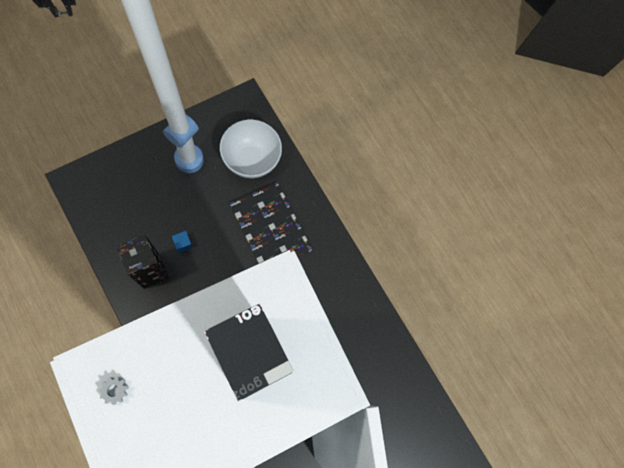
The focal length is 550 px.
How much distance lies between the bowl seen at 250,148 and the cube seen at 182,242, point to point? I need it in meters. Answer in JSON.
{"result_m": 0.33}
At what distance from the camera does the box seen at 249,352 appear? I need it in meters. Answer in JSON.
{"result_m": 0.53}
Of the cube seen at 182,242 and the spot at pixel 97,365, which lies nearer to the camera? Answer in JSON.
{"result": "spot at pixel 97,365"}
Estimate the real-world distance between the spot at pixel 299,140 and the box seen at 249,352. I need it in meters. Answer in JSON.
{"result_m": 1.87}
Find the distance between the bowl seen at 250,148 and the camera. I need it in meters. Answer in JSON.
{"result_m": 1.55}
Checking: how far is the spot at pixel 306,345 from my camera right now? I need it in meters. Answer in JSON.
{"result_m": 0.67}
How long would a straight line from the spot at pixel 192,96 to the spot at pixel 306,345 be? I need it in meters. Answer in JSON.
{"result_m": 1.89}
